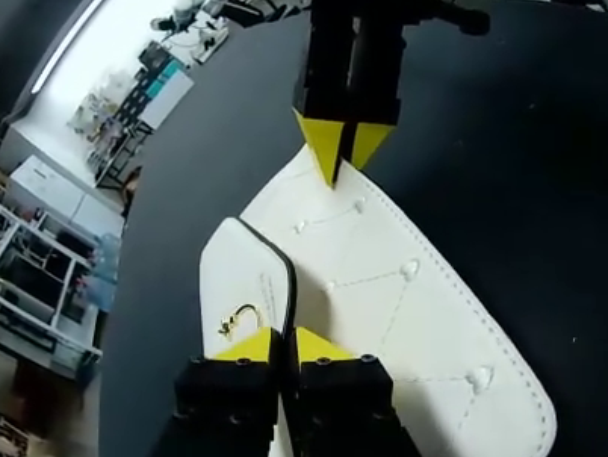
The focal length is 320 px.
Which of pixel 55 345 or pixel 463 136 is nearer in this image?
pixel 463 136

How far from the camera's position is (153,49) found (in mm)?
4086

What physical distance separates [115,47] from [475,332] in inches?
234.51

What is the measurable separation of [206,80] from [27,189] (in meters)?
3.908

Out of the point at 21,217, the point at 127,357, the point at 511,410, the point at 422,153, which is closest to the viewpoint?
the point at 511,410

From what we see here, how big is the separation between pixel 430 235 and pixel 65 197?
505.1cm

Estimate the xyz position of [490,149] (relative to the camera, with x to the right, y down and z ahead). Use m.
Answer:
(0.112, -0.046, 0.164)

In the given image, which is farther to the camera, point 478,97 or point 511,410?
point 478,97

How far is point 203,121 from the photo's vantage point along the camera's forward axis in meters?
0.712

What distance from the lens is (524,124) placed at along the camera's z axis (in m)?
0.152

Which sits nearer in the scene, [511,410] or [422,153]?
[511,410]

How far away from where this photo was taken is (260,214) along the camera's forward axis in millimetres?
202

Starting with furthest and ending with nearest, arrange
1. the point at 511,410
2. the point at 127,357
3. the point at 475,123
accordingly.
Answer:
the point at 127,357 → the point at 475,123 → the point at 511,410

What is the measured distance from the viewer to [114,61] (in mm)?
4173

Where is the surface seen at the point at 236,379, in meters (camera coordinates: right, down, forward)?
(-0.018, 0.042, 0.081)

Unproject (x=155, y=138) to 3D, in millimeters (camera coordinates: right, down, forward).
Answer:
(-653, -395, 1264)

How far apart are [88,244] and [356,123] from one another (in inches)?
173.88

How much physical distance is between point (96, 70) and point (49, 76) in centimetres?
99.0

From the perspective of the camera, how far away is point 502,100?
6.69 inches

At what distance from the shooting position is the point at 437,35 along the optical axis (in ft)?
0.823

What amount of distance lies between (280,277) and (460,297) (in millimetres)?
82

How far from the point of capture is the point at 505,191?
0.479ft

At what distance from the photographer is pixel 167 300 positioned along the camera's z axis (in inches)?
13.88
